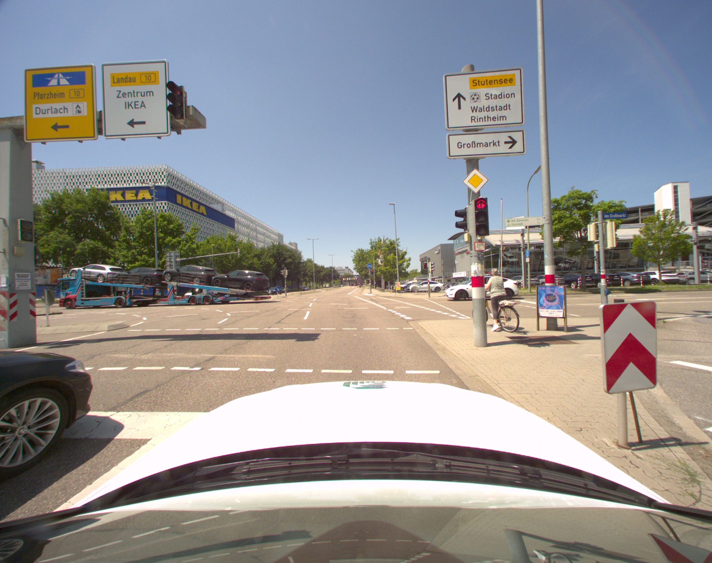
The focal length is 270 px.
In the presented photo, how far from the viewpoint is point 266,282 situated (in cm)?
2160

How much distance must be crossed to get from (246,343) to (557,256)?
68880 mm

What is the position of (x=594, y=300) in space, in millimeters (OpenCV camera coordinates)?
(13280, 1128, 15129)

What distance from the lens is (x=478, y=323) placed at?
8463 millimetres

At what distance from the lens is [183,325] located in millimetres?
10193

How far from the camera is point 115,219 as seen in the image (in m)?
45.8

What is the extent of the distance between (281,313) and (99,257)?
4805 cm

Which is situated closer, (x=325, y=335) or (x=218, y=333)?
(x=325, y=335)

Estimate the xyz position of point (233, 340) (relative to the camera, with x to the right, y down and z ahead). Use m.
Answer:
(-3.33, 1.56, 6.97)

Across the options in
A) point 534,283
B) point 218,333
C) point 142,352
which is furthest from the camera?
point 534,283

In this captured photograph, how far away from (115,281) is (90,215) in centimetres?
3418

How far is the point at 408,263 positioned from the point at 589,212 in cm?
1691

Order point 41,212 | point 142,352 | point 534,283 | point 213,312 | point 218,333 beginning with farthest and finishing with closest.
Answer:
point 41,212 → point 534,283 → point 213,312 → point 218,333 → point 142,352

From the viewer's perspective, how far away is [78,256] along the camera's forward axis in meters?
41.4

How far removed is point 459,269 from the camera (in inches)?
2403

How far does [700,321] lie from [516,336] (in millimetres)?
6246

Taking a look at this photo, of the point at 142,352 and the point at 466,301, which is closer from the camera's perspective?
the point at 142,352

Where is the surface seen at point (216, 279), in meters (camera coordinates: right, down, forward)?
(-12.22, 0.00, 22.54)

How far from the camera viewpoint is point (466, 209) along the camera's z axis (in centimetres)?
629

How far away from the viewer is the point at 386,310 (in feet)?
44.0

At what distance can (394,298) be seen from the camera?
23.4 m

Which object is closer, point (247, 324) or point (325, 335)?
point (325, 335)

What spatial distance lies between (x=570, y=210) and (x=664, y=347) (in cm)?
1868
